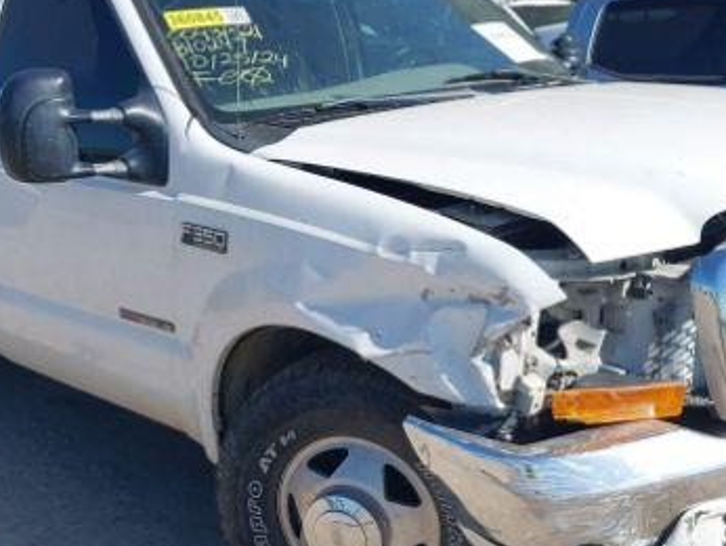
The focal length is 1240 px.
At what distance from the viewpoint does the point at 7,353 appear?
4798 mm

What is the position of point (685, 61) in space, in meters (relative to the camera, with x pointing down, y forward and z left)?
(-1.12, 6.75, -1.71)

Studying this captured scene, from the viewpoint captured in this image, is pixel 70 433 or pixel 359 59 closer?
pixel 359 59

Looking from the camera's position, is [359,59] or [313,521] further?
[359,59]

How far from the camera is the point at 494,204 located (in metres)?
2.95

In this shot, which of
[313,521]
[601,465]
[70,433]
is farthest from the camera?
[70,433]

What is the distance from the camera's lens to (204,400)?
3.73m

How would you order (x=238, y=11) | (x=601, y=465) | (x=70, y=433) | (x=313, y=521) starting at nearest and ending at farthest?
(x=601, y=465) < (x=313, y=521) < (x=238, y=11) < (x=70, y=433)

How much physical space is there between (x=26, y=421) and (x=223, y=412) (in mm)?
2269

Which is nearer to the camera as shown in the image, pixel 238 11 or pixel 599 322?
pixel 599 322

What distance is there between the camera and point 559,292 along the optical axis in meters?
2.78

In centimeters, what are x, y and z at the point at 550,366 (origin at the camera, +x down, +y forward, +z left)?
(22, 290, -44)

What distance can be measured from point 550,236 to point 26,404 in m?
3.56

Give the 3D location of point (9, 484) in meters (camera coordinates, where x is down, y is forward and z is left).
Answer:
(0.84, 4.91, 1.42)

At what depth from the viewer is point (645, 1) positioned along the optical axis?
695 cm

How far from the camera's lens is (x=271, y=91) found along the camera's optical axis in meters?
3.92

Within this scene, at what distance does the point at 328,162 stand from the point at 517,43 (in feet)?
5.52

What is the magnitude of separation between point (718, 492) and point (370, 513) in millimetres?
902

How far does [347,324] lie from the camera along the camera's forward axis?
313cm

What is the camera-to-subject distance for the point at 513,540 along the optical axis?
9.47 feet

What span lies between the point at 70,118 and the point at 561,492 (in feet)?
5.61

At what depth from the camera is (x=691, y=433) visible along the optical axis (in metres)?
2.88

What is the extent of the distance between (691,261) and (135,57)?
1862mm
